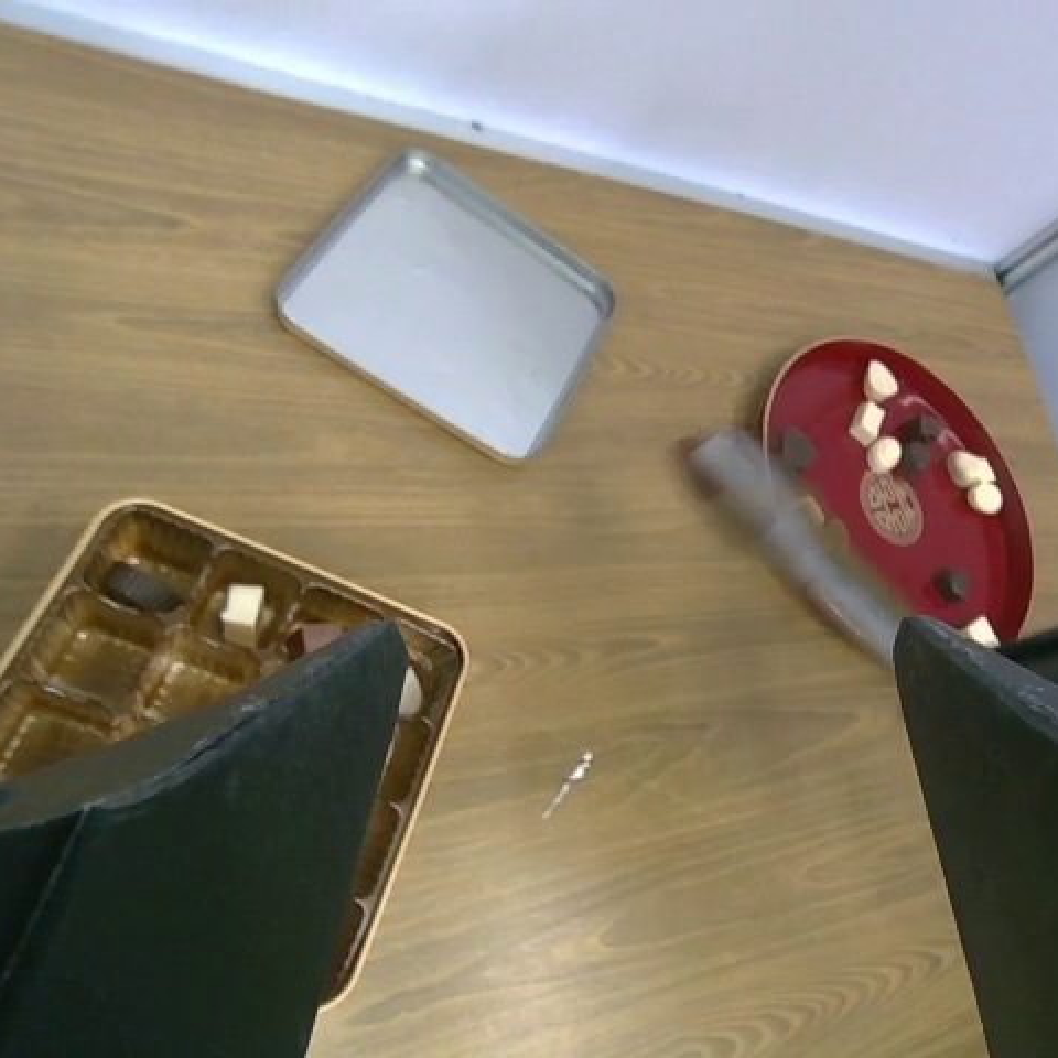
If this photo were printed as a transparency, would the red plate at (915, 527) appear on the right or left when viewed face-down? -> left
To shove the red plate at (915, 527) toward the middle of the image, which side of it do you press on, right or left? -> right
